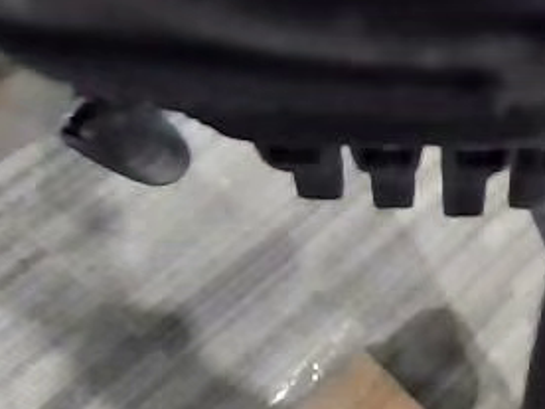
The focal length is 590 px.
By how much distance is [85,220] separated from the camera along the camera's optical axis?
657 millimetres

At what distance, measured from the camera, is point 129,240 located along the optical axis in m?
0.671

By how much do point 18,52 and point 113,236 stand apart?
61.5 centimetres

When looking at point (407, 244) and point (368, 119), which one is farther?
point (407, 244)

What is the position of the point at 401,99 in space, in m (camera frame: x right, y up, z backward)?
(0.015, 0.012, -0.069)

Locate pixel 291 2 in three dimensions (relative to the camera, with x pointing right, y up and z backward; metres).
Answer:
(0.002, 0.017, -0.054)

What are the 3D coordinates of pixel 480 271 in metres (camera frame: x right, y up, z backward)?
(0.304, -0.101, -0.836)

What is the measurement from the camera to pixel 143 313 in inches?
27.29

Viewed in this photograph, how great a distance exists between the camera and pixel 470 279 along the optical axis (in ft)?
2.738

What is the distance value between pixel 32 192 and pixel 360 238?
1.127ft

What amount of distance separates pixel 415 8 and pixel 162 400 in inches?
28.59

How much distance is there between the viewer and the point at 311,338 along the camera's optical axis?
76.4cm

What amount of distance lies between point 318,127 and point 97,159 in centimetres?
54.0

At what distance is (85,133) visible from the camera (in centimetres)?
57.0

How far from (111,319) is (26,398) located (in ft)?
0.354

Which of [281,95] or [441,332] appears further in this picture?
[441,332]

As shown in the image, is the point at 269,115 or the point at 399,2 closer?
the point at 399,2

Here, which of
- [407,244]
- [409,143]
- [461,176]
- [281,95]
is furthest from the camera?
[407,244]

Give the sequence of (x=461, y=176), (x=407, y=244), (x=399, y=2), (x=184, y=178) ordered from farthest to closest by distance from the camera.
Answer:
(x=407, y=244) → (x=184, y=178) → (x=461, y=176) → (x=399, y=2)

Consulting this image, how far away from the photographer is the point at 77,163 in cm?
64.2

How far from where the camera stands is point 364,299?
0.776 metres

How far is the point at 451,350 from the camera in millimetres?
858

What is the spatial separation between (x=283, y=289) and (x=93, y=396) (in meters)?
0.222
